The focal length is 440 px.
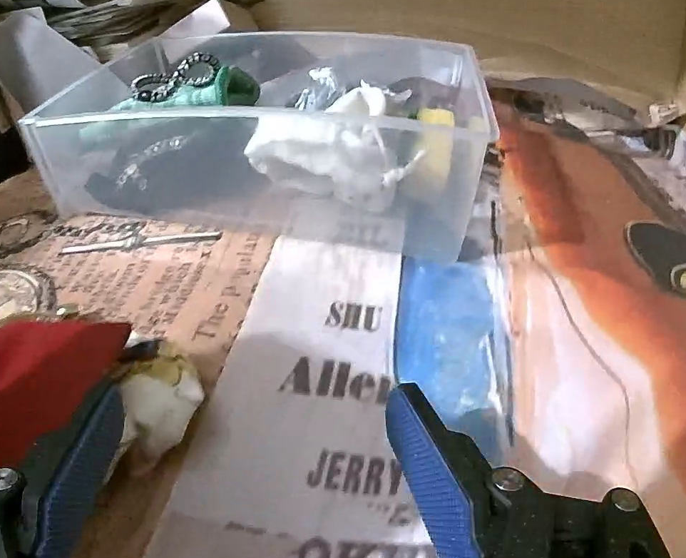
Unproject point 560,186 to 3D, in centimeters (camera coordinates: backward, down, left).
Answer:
(-26.9, -6.1, -15.1)

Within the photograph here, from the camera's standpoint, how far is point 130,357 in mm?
140

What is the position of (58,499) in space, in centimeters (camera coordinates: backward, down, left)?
(-6.1, 4.2, 5.1)

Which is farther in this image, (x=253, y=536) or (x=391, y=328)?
(x=391, y=328)

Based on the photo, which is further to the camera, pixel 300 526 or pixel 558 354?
pixel 558 354

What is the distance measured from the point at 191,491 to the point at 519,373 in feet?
0.410

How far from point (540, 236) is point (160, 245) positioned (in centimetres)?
21.1

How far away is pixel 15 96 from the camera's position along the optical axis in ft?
0.950

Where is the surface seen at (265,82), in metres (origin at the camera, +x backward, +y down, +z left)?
(-0.335, -0.163, 0.059)

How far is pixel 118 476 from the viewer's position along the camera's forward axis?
0.125 meters

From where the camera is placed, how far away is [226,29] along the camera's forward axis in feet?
1.077

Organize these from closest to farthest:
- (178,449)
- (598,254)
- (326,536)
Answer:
(326,536) → (178,449) → (598,254)

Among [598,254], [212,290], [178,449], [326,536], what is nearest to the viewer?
[326,536]

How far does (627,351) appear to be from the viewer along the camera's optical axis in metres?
0.157

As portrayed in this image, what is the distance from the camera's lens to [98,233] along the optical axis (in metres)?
0.234

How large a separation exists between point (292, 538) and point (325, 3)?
1.368 feet

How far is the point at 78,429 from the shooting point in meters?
0.079

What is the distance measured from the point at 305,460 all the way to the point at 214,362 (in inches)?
2.21

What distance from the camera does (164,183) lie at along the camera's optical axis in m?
0.216

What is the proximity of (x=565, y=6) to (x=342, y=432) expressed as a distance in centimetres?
39.4

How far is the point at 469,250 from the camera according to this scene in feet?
0.719

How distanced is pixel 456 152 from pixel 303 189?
74 mm
